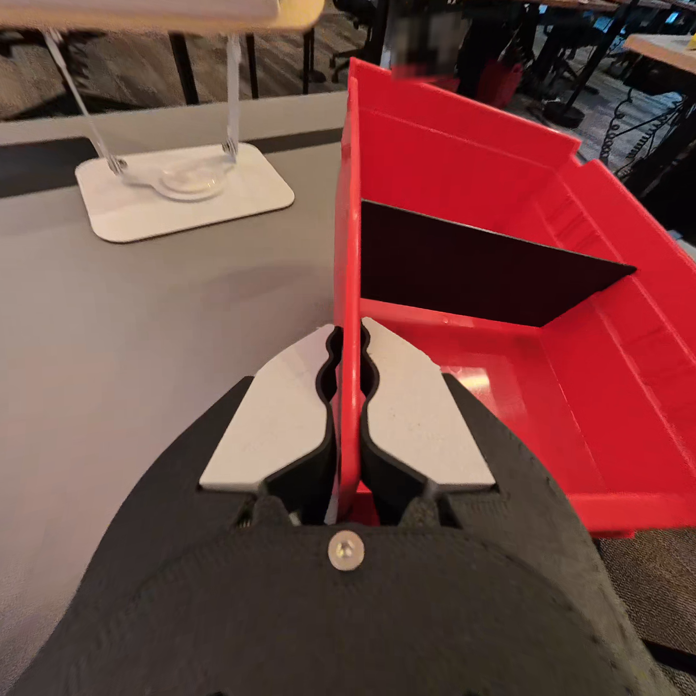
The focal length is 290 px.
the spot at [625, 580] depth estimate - 32.6 inches
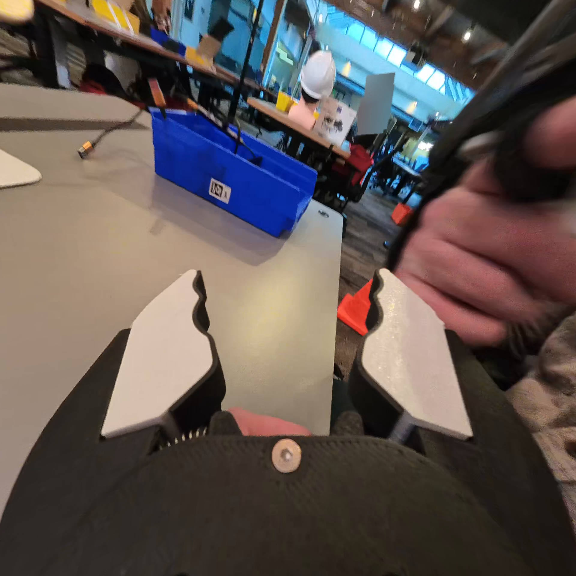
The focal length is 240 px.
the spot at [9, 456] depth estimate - 5.5 inches
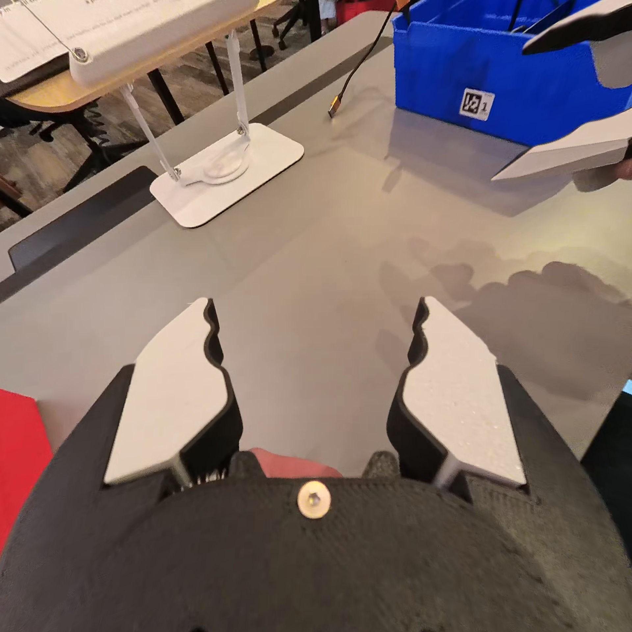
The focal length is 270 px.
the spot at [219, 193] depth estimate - 15.6 inches
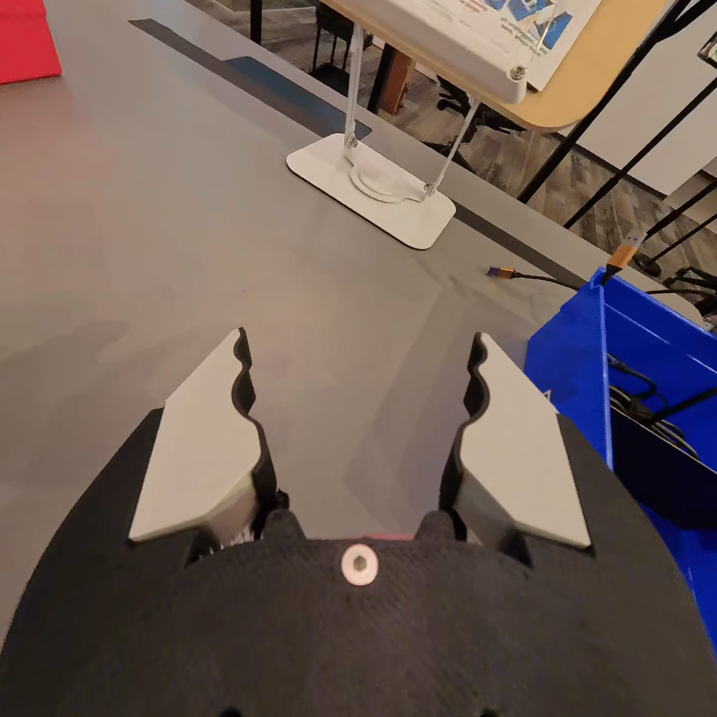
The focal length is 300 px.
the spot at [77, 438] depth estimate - 7.2 inches
